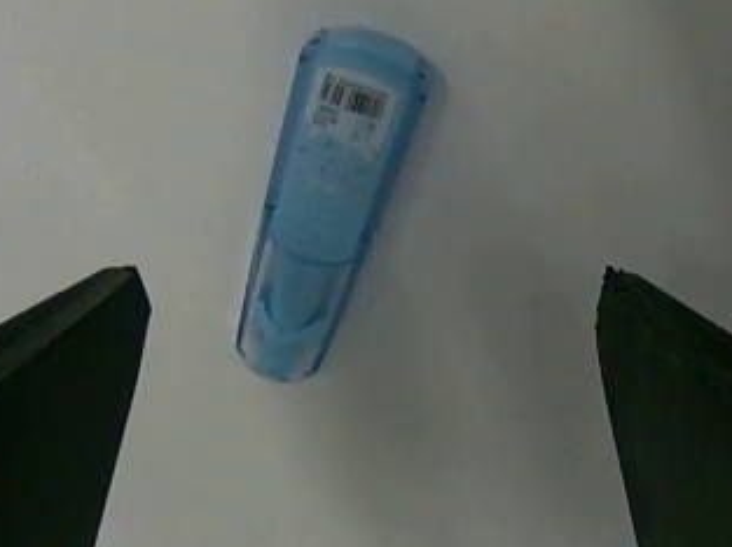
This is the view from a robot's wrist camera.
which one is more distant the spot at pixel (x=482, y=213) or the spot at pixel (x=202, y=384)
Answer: The spot at pixel (x=202, y=384)
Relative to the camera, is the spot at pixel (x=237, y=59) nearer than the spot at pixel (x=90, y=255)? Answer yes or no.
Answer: Yes
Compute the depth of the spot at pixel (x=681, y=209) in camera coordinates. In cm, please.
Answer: ~19.3 cm
